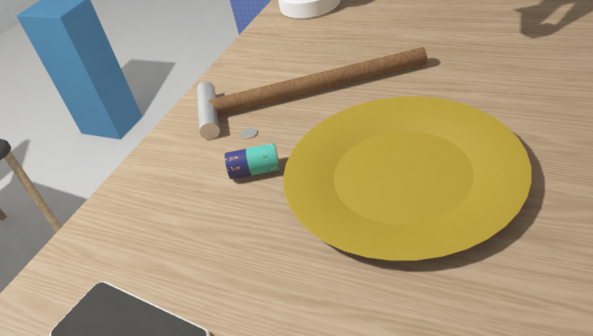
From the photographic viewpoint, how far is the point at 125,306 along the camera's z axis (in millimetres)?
520

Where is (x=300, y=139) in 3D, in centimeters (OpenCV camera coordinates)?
(0.5, -3.5, 65.7)

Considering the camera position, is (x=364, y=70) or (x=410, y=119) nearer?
(x=410, y=119)

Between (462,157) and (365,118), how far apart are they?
5.31 inches

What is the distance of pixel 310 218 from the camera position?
557 mm

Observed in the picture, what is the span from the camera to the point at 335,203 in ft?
1.897

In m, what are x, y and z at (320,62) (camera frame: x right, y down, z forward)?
(0.037, -0.162, 0.820)

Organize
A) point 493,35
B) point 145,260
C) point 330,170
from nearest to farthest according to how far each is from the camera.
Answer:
point 145,260 < point 330,170 < point 493,35

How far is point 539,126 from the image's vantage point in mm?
624

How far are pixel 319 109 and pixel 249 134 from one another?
103mm

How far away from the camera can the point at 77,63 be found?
7.059 feet

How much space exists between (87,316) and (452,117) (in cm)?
46.2

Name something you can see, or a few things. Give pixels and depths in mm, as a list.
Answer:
- plate [407, 178]: 592 mm
- hammer [297, 87]: 743 mm
- coin [249, 133]: 711 mm
- phone [127, 330]: 499 mm

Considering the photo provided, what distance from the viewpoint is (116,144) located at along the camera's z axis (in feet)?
7.788

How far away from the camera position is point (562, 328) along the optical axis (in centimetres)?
43.5

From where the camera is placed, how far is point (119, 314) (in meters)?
0.514

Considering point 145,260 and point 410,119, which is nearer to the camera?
point 145,260

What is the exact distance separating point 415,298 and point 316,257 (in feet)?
0.353
